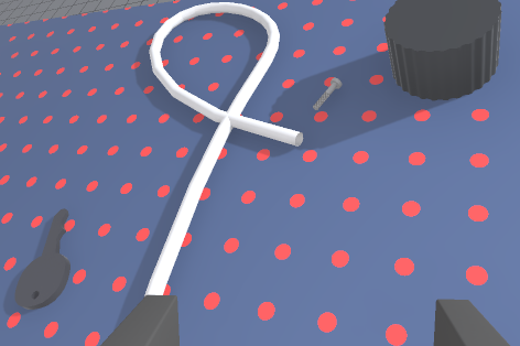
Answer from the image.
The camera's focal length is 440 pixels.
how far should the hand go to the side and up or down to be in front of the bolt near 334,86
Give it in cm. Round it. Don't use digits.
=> right one centimetre, then up seven centimetres
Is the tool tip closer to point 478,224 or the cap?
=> point 478,224
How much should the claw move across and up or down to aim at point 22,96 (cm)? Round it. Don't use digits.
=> left twenty centimetres, then up six centimetres
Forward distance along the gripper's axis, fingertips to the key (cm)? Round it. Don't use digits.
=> eight centimetres
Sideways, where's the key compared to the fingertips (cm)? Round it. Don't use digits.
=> left twelve centimetres
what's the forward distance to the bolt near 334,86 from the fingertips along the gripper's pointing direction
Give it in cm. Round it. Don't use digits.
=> eleven centimetres
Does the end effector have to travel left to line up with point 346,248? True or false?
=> false
